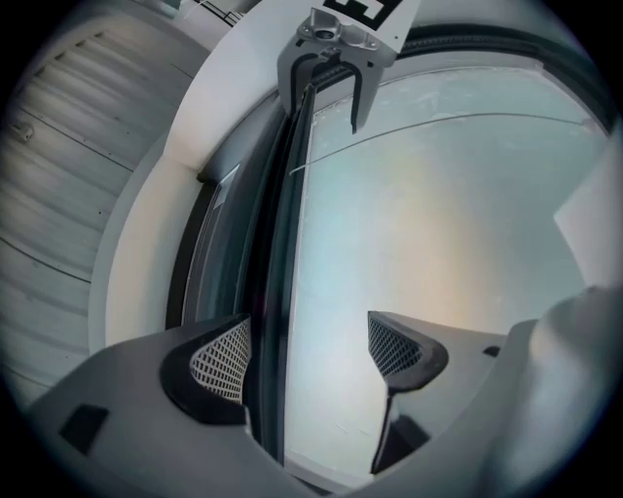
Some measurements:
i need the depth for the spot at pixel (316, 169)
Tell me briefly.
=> About 253 millimetres.
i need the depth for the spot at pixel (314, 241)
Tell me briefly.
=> About 205 millimetres.
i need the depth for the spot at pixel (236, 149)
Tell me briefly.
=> About 513 millimetres.
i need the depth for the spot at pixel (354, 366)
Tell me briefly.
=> About 124 millimetres.
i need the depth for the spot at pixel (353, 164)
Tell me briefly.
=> About 210 millimetres.
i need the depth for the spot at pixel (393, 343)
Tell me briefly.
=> About 60 millimetres.
